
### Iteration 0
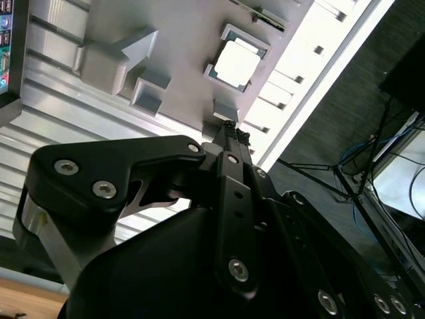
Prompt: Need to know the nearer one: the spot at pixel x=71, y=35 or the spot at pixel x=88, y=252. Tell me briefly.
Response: Looks like the spot at pixel x=88, y=252.

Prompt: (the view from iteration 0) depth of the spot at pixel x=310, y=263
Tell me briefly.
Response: Approximately 3.0 in.


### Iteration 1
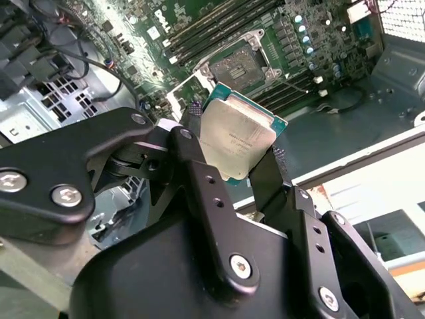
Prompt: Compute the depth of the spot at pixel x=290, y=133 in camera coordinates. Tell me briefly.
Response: Roughly 13.7 in.

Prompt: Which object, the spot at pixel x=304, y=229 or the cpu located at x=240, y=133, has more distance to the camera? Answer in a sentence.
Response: It would be the cpu located at x=240, y=133.

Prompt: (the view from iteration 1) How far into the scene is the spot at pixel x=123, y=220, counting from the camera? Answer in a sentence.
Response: The depth is 14.7 in.

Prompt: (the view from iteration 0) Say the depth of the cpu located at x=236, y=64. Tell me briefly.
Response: Looks like 11.9 in.


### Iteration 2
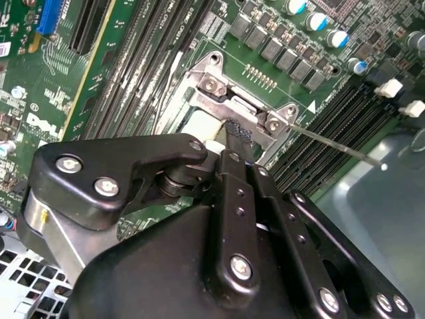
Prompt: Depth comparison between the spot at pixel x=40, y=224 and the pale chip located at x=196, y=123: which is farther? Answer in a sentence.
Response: The pale chip located at x=196, y=123, it's more distant.

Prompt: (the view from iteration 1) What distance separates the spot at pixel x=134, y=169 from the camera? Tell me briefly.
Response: 4.0 in or so.

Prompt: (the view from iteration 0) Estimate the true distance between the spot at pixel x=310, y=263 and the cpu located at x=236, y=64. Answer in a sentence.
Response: It's about 10.4 in.


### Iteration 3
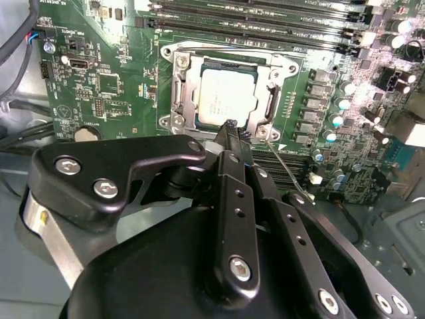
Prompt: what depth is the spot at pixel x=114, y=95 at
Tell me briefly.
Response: 8.3 in, roughly.

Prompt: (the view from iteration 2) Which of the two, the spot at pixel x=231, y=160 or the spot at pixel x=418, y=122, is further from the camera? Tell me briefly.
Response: The spot at pixel x=418, y=122, I'd say.


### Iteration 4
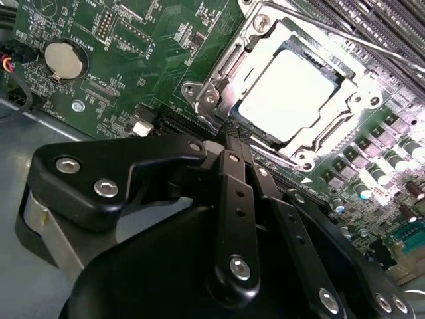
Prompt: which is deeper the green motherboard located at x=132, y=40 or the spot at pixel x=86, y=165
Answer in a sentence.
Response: The farther one is the green motherboard located at x=132, y=40.

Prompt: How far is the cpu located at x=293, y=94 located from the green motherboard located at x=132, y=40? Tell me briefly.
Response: Just about 3.6 in.

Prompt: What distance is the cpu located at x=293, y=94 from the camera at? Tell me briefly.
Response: Looks like 5.7 in.

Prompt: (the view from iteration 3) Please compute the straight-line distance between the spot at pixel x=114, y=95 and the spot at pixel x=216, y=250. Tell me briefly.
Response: Approximately 7.2 in.

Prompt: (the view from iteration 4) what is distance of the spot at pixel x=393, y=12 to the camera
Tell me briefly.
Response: Looks like 5.0 in.

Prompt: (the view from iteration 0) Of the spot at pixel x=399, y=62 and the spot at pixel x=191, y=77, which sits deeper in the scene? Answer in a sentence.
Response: The spot at pixel x=399, y=62, it's more distant.

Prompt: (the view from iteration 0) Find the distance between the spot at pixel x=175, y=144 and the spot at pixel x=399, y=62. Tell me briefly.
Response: Estimated: 53.3 in.

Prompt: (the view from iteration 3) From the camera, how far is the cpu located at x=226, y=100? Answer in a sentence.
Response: Its depth is about 8.0 in.

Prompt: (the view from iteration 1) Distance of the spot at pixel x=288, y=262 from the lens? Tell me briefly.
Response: Estimated at 3.2 in.

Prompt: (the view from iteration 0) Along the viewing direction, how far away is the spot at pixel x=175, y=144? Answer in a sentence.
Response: It's 4.3 in away.

